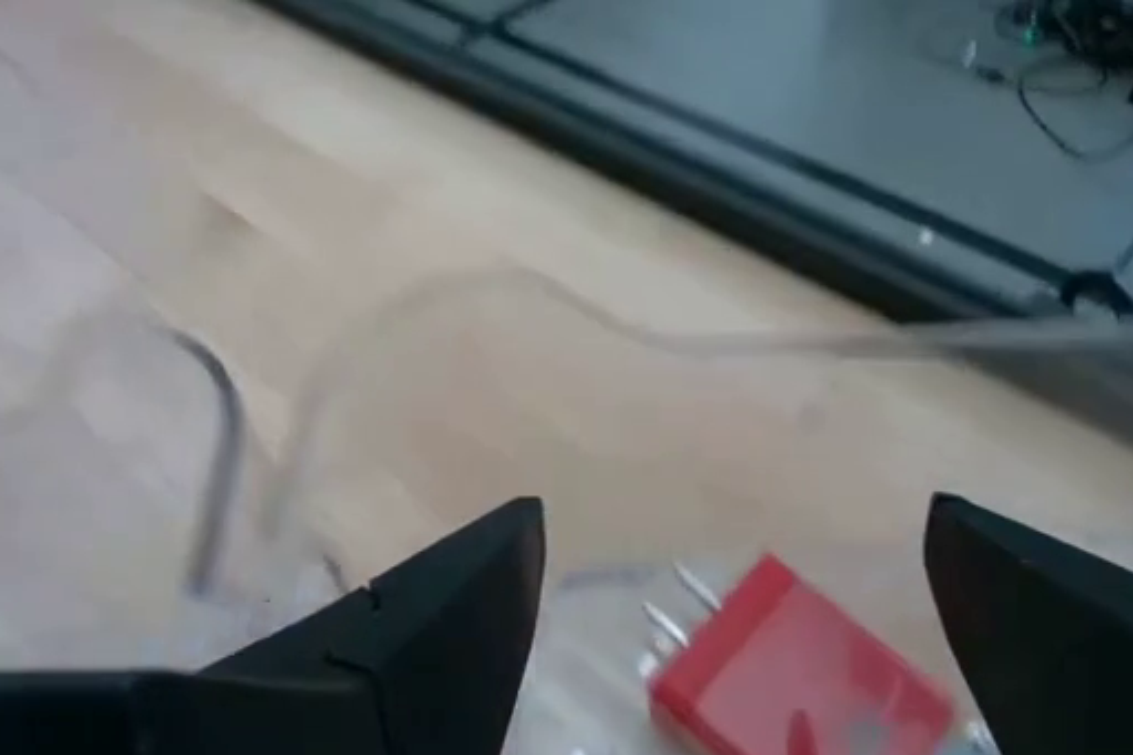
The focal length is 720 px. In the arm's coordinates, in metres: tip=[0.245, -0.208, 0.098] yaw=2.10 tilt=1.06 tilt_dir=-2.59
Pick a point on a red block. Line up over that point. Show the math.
Red block: at (797, 676)
Where the gripper would land: (720, 675)
Gap right in the image ≈ 0.017 m
Gap up in the image ≈ 0.000 m
Image right, in the arm's axes = (cos(yaw), sin(yaw)) = (cos(2.10), sin(2.10)) = (-0.505, 0.863)
Image up, in the arm's axes = (-sin(yaw), cos(yaw)) = (-0.863, -0.505)
Move = gap right × image right + gap up × image up = 0.017 × (-0.505, 0.863) + 0.000 × (-0.863, -0.505) = (-0.009, 0.015) m
New position = tip + move = (0.245, -0.208) + (-0.009, 0.015) = (0.236, -0.193) m
Distance to move = √((-0.009)² + 0.015²) = 0.017 m
Lined up before the move (within 0.02 m)? 0.017 < 0.02, so yes
